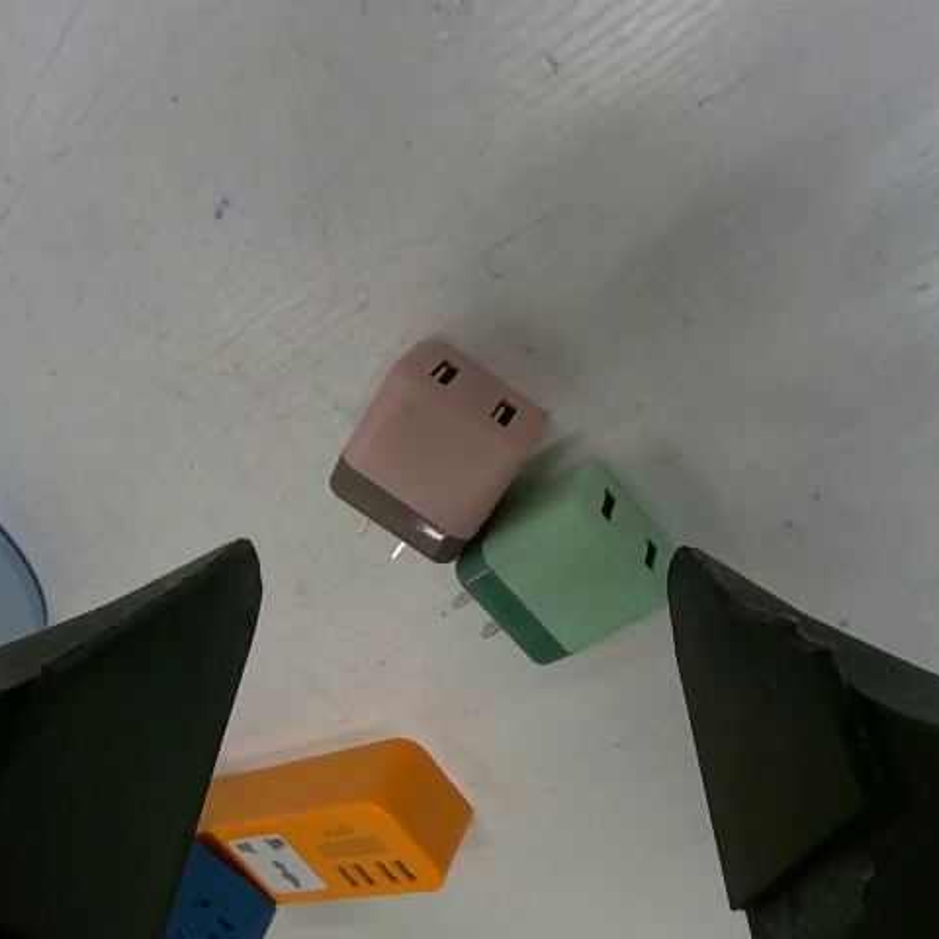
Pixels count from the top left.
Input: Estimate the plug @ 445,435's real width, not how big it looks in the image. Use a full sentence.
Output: From the image, the width of the plug @ 445,435 is estimated at 1.5 inches.
